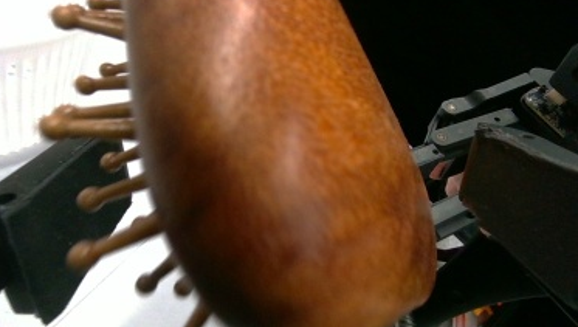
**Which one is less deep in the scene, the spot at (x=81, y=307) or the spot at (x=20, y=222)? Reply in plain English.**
the spot at (x=20, y=222)

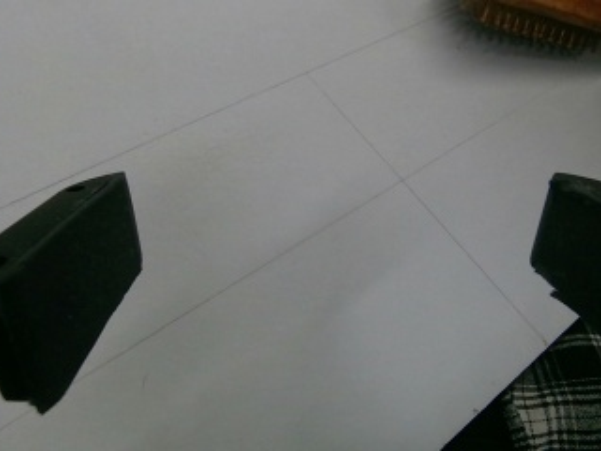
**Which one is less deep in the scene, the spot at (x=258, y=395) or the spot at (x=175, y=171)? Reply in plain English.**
the spot at (x=258, y=395)

